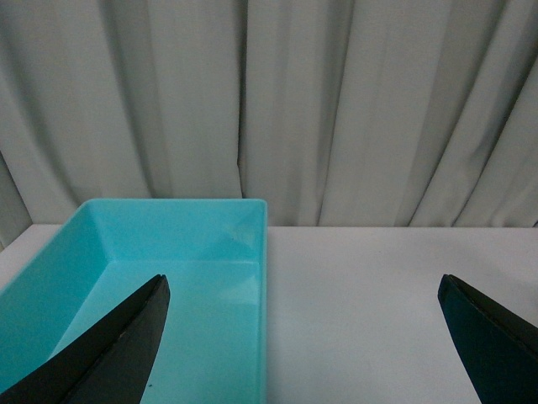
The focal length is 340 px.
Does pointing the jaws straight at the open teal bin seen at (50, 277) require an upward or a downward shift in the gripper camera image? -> down
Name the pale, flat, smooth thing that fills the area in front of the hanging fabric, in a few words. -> A white tabletop
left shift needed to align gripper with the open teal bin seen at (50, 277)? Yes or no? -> yes
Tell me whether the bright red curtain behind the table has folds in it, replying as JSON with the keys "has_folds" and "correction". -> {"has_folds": true, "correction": "The curtain is grey, not bright red."}
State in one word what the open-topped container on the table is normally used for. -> Storage
